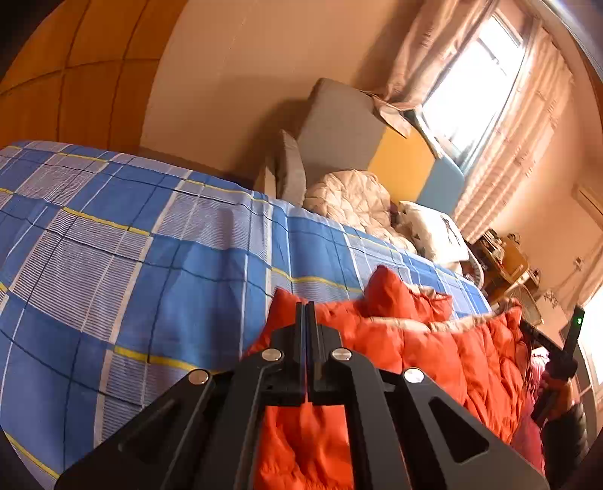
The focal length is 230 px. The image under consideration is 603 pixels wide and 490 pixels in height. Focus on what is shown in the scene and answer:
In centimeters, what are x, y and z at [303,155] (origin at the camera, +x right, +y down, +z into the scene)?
(1.0, -42.5, 96.1)

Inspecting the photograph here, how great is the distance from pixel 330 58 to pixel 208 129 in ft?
2.584

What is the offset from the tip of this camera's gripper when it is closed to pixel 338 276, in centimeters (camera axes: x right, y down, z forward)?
(6.2, 0.4, 25.2)

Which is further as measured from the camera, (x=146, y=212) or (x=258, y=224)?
(x=258, y=224)

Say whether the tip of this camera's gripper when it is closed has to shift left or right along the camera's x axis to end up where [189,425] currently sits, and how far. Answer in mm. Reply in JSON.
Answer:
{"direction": "left", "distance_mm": 29}

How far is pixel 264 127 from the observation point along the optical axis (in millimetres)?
1182

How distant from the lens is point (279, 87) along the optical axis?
102.4 centimetres

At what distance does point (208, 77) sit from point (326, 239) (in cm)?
118.1

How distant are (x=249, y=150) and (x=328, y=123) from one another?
1.822ft

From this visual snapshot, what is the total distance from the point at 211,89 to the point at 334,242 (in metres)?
1.162

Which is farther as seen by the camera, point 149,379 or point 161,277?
point 161,277

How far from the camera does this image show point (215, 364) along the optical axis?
0.194 metres

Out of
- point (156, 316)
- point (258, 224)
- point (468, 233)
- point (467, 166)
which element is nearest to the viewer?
point (156, 316)

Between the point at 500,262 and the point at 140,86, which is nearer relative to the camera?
the point at 140,86

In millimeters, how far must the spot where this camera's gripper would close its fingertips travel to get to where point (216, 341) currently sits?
127

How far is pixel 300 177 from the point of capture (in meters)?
0.671

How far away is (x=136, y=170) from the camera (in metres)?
0.322

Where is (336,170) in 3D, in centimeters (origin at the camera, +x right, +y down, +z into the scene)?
(16.4, -38.4, 103.1)

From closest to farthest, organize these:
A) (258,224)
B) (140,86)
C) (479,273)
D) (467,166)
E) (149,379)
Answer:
(149,379)
(258,224)
(140,86)
(479,273)
(467,166)

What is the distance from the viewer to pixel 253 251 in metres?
0.323

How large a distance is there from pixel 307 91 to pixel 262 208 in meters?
1.027

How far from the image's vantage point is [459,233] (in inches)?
43.32

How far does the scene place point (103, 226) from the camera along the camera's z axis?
22.1cm

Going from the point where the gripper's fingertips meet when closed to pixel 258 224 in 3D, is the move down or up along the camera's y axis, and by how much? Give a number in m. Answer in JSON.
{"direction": "up", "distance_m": 0.081}

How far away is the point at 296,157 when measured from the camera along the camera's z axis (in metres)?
0.779

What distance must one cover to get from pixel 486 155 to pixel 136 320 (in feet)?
6.129

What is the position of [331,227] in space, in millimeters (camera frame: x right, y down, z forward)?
(63, -52, 482)
